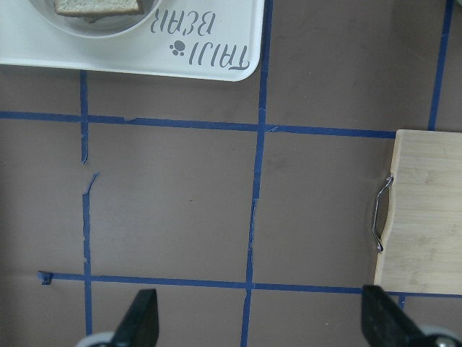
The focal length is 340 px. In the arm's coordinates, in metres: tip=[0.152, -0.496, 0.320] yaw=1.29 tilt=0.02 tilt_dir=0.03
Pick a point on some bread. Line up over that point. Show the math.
Bread: at (84, 11)
Going straight down, the gripper lands at: (240, 185)
Error right in the picture ≈ -0.186 m
Error up in the picture ≈ 0.225 m
Picture right, in the arm's axes = (cos(yaw), sin(yaw)) = (cos(1.29), sin(1.29)) = (0.277, 0.961)
Picture up, in the arm's axes = (-sin(yaw), cos(yaw)) = (-0.961, 0.277)
Move = error right · picture right + error up · picture up = -0.186 · (0.277, 0.961) + 0.225 · (-0.961, 0.277) = (-0.268, -0.116) m
Target = tip + move = (0.152, -0.496) + (-0.268, -0.116) = (-0.116, -0.612) m
Distance to move = √((-0.268)² + (-0.116)²) = 0.292 m
Lined up before moving (within 0.02 m)? 0.292 ≥ 0.02, so no
